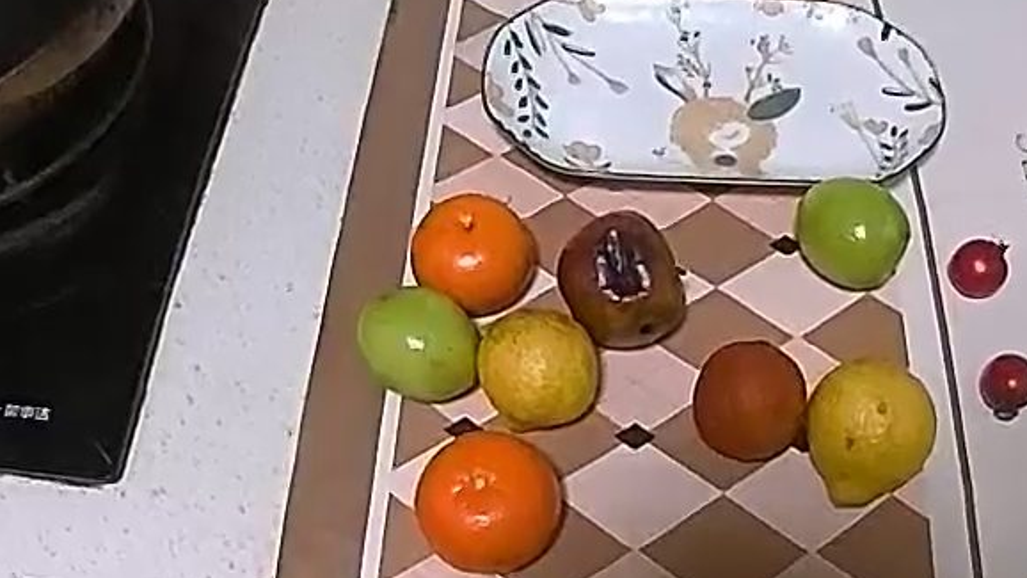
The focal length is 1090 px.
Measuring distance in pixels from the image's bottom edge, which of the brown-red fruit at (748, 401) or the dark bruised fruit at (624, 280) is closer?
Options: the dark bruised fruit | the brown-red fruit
the brown-red fruit
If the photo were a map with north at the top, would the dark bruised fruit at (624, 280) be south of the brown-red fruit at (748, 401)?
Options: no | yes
no
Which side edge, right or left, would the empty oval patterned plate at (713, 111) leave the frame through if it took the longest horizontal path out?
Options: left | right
left
